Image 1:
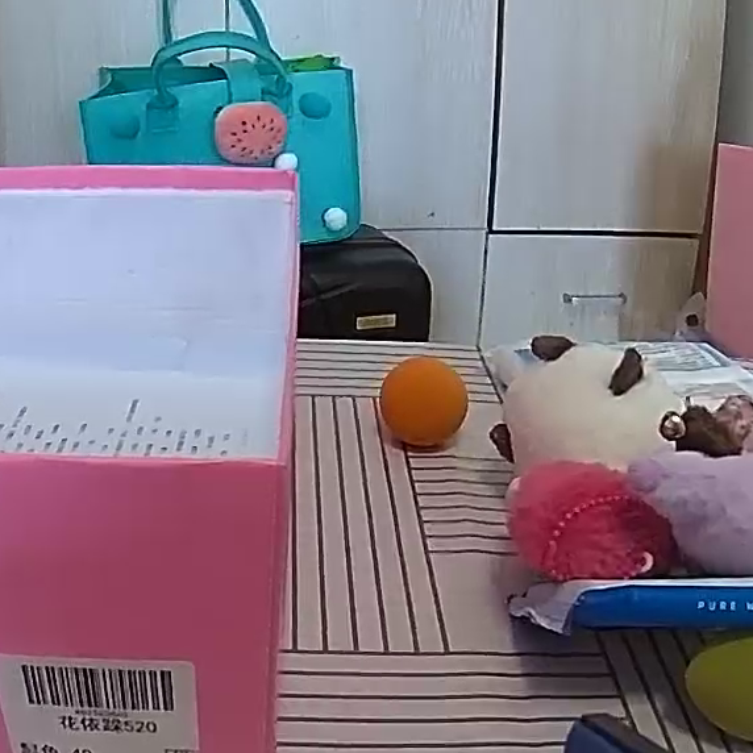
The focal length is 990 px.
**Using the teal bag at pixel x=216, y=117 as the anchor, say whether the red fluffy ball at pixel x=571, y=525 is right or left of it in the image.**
Right.

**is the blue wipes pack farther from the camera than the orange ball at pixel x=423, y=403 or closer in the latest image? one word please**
Closer.

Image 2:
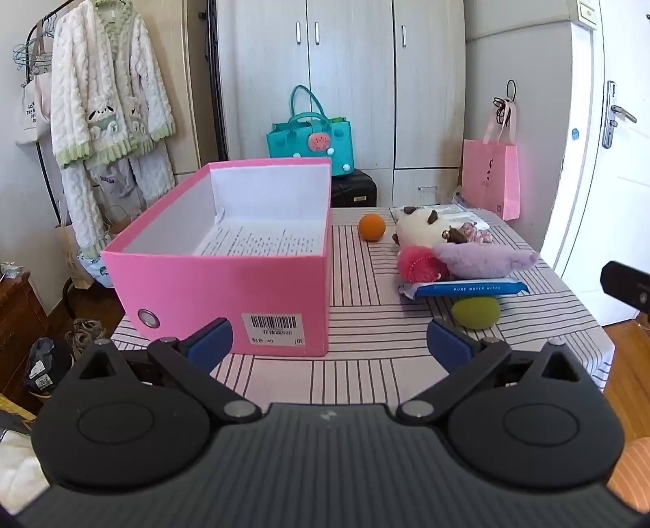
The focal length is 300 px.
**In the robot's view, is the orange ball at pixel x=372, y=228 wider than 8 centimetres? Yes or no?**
No.

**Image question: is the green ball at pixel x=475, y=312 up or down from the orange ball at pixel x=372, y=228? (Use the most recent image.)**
Down.

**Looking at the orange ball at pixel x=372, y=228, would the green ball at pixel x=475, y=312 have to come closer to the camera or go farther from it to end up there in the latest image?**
Farther.

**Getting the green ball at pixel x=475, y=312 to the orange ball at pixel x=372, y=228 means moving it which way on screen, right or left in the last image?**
Left.

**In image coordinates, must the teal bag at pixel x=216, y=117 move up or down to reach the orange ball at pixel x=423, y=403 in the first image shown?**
Down.

